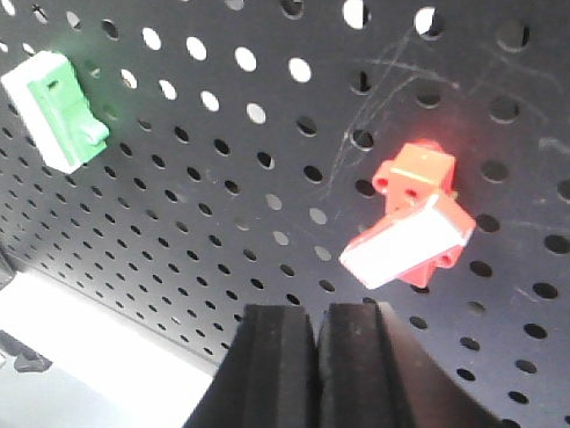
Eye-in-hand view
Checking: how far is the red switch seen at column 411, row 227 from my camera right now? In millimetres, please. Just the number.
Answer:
129
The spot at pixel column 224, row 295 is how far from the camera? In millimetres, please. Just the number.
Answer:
248
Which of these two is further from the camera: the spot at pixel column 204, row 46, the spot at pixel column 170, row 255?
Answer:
spot at pixel column 170, row 255
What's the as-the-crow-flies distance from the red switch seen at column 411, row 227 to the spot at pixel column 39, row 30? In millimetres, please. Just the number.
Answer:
155
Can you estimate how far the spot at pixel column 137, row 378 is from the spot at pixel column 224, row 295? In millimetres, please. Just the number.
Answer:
116
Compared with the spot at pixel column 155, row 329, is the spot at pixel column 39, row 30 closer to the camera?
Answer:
Yes.
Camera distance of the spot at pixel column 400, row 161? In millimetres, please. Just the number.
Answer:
134
